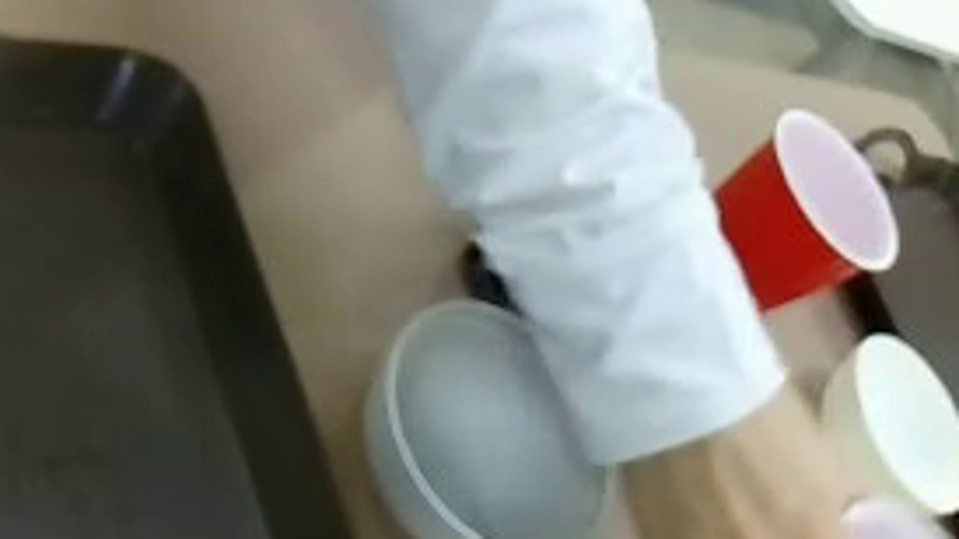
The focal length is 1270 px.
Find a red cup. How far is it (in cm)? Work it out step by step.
Position in the image: (810, 222)
Endpoints: (771, 139), (837, 282)
Size in the image = sqrt((837 - 771)^2 + (282 - 139)^2) = 157 px
Actual size: about 8.4 cm
Depth = focal length * actual size / size in the image = 1270 * 8.4 / 157 = 67.9 cm
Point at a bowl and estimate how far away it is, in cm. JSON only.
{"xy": [484, 474], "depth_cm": 54.8}
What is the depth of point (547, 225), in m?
0.426
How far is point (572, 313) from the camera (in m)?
0.427
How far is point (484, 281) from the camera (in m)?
0.600
